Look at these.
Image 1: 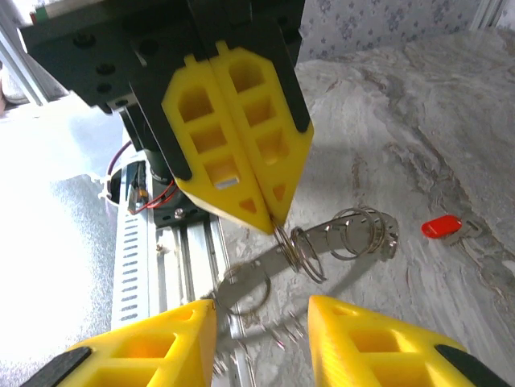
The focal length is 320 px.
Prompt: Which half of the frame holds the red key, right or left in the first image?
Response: Right

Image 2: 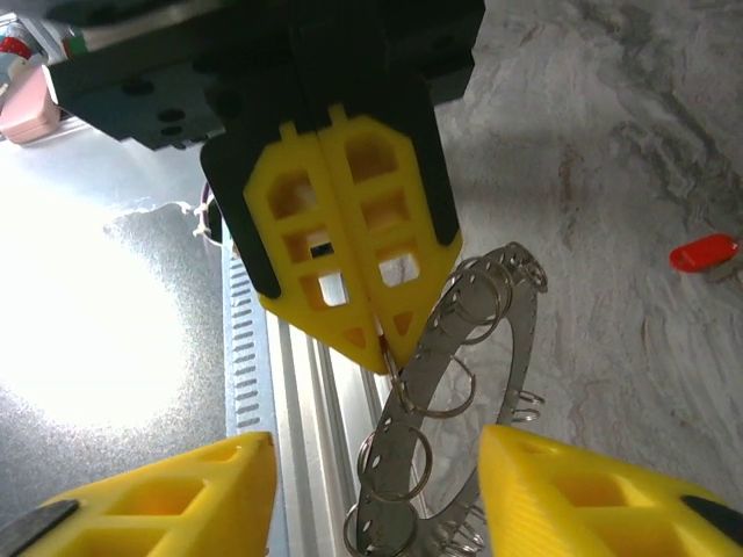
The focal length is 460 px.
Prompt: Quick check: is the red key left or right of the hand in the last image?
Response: Right

